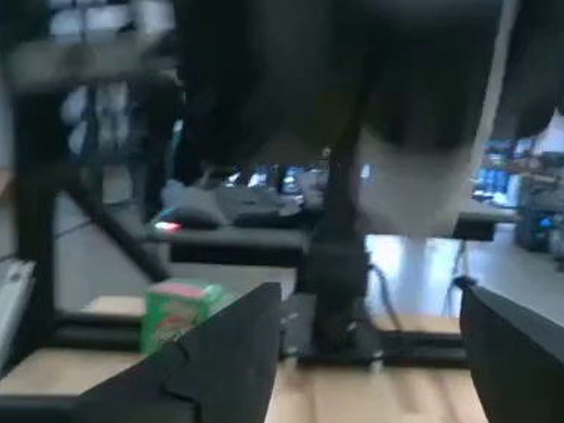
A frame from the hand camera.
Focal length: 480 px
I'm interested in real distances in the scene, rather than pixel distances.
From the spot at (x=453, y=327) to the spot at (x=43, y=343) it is 563mm.
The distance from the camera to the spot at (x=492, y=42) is 116mm.
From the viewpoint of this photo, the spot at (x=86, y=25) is 158mm away.
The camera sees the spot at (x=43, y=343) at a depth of 615mm.
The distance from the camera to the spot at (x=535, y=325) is 77mm.
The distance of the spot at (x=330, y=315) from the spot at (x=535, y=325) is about 543mm.
